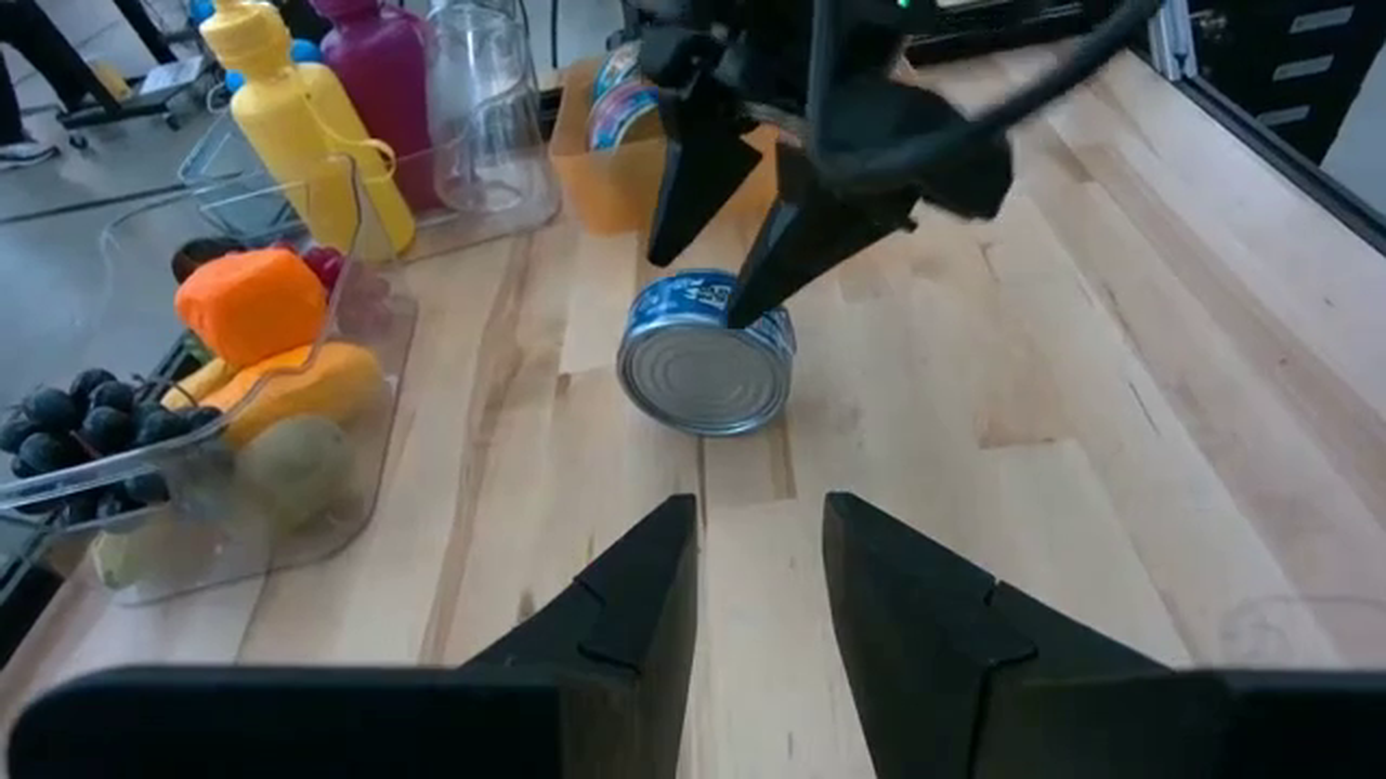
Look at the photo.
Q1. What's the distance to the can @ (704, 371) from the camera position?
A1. 0.326 m from the camera.

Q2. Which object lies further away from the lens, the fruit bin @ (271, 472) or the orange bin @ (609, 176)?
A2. The orange bin is farther.

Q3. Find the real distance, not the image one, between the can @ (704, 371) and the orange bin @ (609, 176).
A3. approx 0.217 m

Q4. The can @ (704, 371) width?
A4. I'd put it at 0.078 m.

